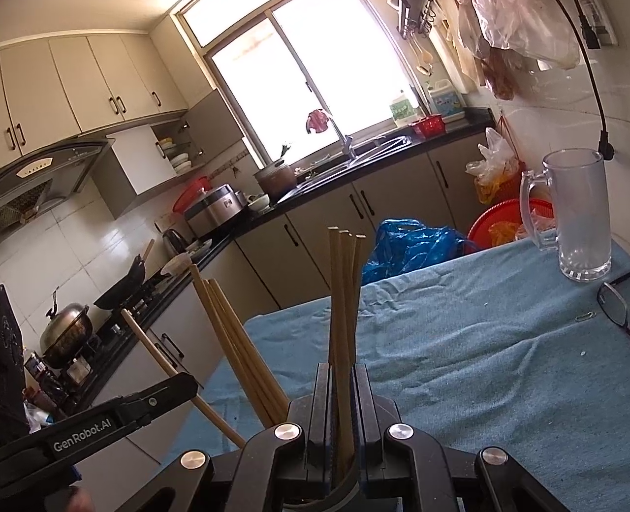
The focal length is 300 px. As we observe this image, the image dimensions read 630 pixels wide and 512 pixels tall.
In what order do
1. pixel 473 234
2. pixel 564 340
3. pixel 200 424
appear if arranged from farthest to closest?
1. pixel 473 234
2. pixel 200 424
3. pixel 564 340

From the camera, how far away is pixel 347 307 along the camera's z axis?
12.9cm

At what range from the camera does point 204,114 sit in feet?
6.165

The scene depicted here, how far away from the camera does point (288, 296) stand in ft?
5.766

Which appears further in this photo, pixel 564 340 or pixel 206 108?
pixel 206 108

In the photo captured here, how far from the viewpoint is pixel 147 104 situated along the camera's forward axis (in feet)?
5.013

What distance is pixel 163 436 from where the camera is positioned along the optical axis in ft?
2.823

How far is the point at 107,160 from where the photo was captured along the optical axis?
1.352 m

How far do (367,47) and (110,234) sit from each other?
189.1 cm

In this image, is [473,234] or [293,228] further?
[293,228]

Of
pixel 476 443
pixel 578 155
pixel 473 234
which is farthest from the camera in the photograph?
pixel 473 234

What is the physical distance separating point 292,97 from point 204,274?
1.276 m

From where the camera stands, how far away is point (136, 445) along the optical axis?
29.59 inches

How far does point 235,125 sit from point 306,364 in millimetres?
1888

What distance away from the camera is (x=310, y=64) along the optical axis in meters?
1.684

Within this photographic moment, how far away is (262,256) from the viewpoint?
1660mm

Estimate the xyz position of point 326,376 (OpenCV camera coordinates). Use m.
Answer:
(0.004, 0.045, 0.106)

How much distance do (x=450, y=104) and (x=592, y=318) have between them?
1535 mm

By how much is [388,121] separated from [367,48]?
1.696 feet

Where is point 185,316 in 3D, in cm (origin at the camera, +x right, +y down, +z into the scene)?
(-55.6, 24.2, 118.7)

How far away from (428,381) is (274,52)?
2099 millimetres

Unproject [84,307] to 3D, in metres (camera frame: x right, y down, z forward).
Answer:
(-0.990, 0.181, 1.004)

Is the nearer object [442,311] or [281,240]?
[442,311]
